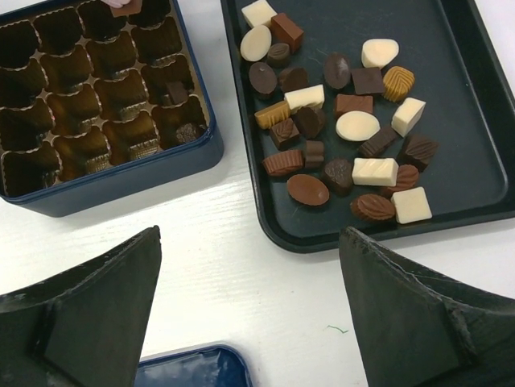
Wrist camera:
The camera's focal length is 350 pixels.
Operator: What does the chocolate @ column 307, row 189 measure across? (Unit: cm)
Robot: The width of the chocolate @ column 307, row 189 is 2.5 centimeters.
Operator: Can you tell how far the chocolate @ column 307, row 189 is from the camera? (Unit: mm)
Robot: Measured from the camera, the chocolate @ column 307, row 189 is 299 millimeters away.
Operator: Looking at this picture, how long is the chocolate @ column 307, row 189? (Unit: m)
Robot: Along its longest axis, the chocolate @ column 307, row 189 measures 0.038 meters.
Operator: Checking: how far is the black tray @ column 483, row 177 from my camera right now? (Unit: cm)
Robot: From the viewpoint of this photo, the black tray @ column 483, row 177 is 31.2 centimeters away.
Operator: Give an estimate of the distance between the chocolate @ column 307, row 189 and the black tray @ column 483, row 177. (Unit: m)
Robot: From the chocolate @ column 307, row 189 to the black tray @ column 483, row 177 it is 0.162 meters.
